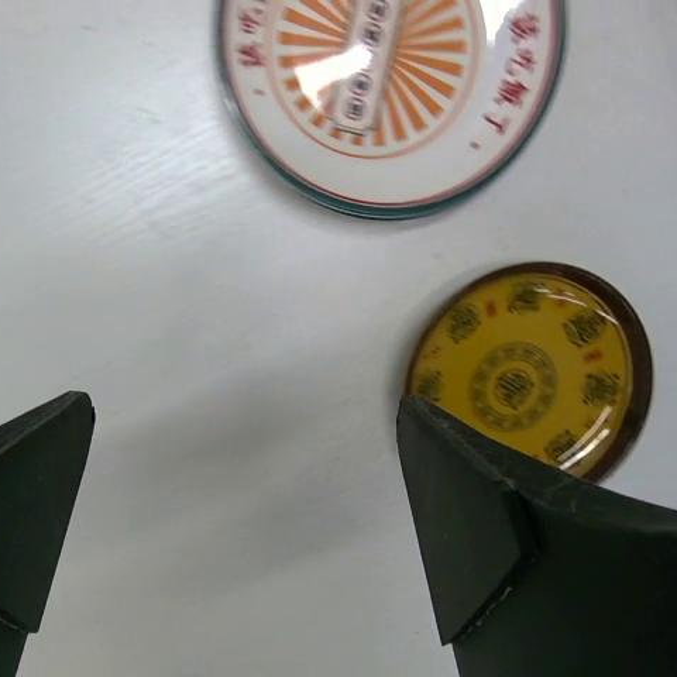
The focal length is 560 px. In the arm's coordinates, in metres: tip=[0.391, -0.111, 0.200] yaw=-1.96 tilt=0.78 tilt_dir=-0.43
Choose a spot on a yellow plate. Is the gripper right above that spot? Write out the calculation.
Yellow plate: pixel (536, 356)
Where the gripper would land: (241, 339)
Gap right in the picture ≈ 0.174 m
Gap up in the picture ≈ -0.009 m
Picture right, in the arm's axes = (cos(yaw), sin(yaw)) = (cos(-1.96), sin(-1.96)) = (-0.379, -0.925)
Picture up, in the arm's axes = (-sin(yaw), cos(yaw)) = (0.925, -0.379)
Move = gap right × picture right + gap up × picture up = 0.174 × (-0.379, -0.925) + (-0.009) × (0.925, -0.379) = (-0.074, -0.158) m
New position = tip + move = (0.391, -0.111) + (-0.074, -0.158) = (0.317, -0.269) m
Distance to move = √((-0.074)² + (-0.158)²) = 0.174 m
Lined up (within 0.02 m)? 0.174 ≥ 0.02, so no
